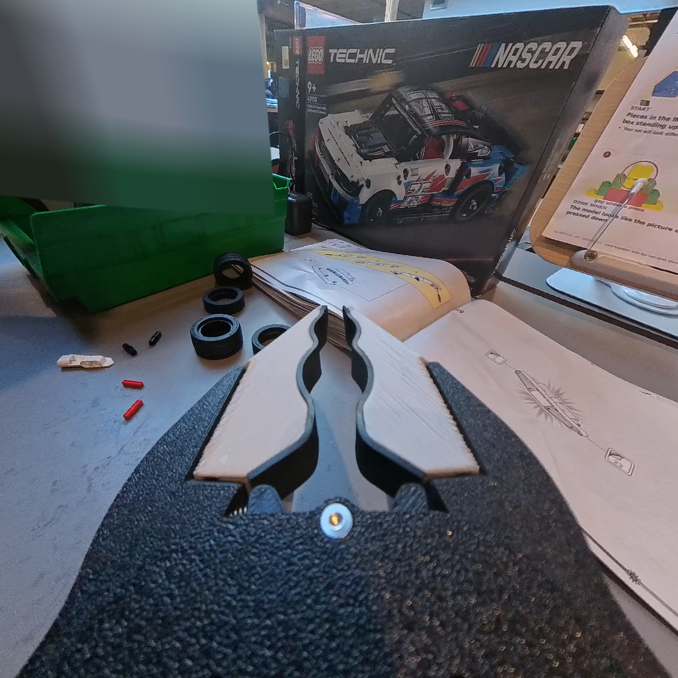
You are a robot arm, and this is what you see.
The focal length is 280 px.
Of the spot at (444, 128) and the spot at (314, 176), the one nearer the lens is the spot at (444, 128).
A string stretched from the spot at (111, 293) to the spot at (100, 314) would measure 24 mm.
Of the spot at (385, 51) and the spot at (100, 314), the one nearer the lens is the spot at (100, 314).
